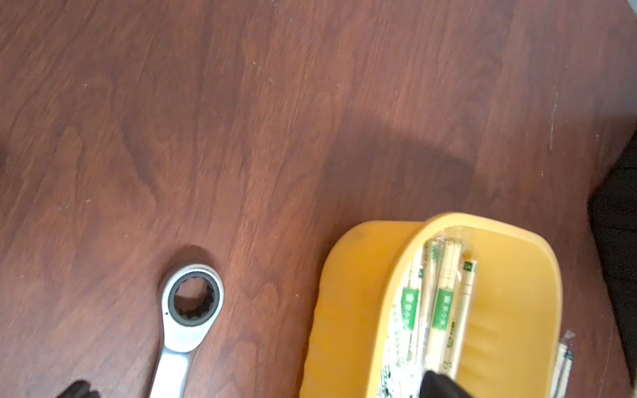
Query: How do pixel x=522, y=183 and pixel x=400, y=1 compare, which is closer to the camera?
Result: pixel x=400, y=1
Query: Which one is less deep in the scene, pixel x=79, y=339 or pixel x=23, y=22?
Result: pixel x=23, y=22
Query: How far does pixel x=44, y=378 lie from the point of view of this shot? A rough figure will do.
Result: roughly 13 cm
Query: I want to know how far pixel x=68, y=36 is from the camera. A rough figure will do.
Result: roughly 12 cm
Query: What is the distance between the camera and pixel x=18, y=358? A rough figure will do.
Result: roughly 12 cm
